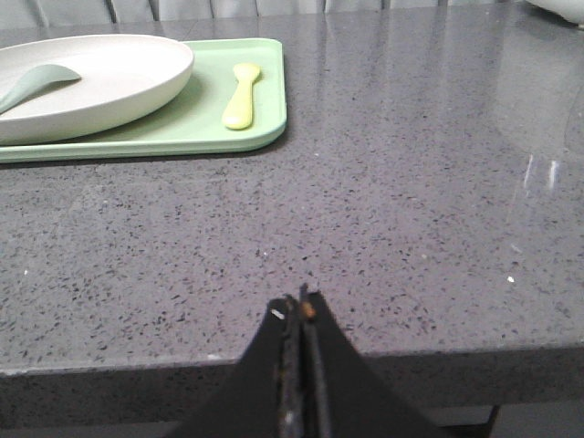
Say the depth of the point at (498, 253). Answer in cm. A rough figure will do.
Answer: 21 centimetres
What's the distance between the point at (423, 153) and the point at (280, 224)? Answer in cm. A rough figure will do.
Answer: 12 centimetres
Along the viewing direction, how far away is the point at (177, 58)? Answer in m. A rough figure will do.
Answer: 0.43 metres
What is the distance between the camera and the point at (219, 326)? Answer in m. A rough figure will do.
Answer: 0.18 metres
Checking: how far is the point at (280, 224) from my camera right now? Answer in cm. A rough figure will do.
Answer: 24 centimetres
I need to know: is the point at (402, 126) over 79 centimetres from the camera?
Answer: no
